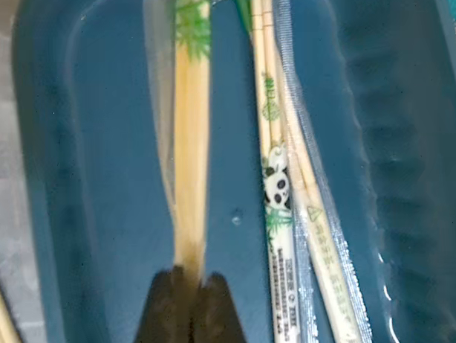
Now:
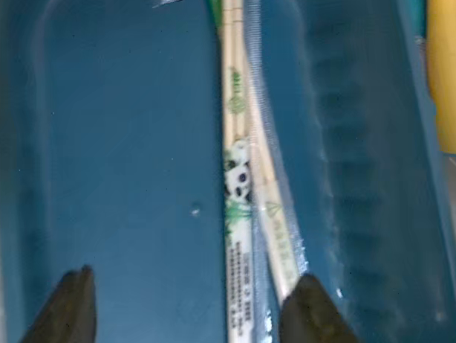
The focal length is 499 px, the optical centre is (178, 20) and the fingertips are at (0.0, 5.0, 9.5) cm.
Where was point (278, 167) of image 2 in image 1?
[318, 170]
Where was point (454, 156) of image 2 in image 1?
out of view
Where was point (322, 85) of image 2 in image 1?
[360, 84]
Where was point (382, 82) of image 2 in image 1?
[424, 81]
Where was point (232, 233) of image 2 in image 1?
[274, 239]
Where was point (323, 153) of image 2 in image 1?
[364, 154]
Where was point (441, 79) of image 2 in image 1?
out of view
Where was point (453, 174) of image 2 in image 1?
out of view
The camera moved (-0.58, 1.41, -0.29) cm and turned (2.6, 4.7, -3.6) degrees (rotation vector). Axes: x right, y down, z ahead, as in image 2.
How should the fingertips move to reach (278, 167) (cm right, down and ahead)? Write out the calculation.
Same point in image 1: (318, 170)
Lens distortion: small
Without the rotation = (318, 170) rotated by (-2.6, -4.7, 3.6) degrees = (266, 199)
Disparity in y = 199 - 167 = 32 px
Pixels from centre = 199 - 20 = 179 px
Depth = (focal length * move down - pixels from centre * move ahead) / disparity = (499 * 1.41 - 179 * (-0.29)) / 32 = (703.59 - (-51.91)) / 32 = 755.5 / 32 = 23.6 cm
Right of the camera: about 4.7 cm
Down from the camera: about 6.5 cm
From the fingertips = (right, down, depth) - fingertips = (4.7, 6.5, 23.6) - (0.0, 5.0, 9.5) = (4.7, 1.5, 14.1) cm
Between the fingers? no
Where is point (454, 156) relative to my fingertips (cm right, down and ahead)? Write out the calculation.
Same point in image 1: out of view, so can't triangulate
Estimated depth: about 26.8 cm
Right of the camera: about 14.8 cm
Down from the camera: about 6.8 cm
From the fingertips = (right, down, depth) - fingertips = (14.8, 6.8, 26.8) - (0.0, 5.0, 9.5) = (14.8, 1.8, 17.3) cm
Between the fingers? no
